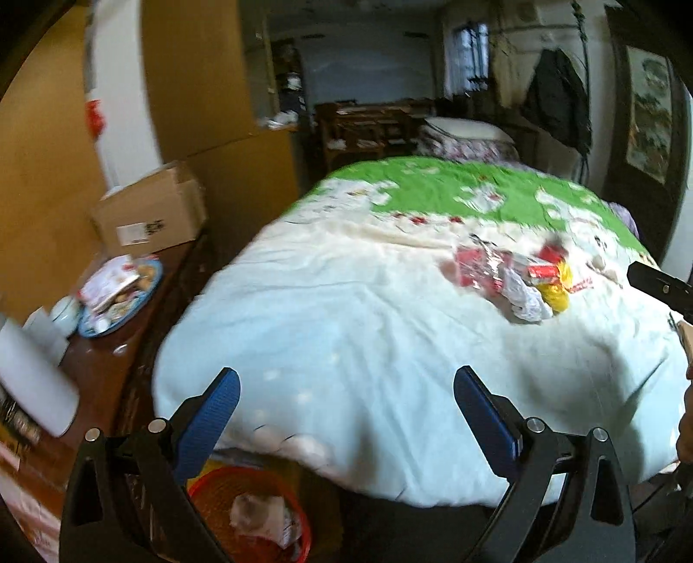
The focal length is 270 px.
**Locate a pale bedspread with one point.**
column 346, row 329

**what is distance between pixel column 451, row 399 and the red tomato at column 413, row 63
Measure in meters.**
I can't find the red tomato in this picture.

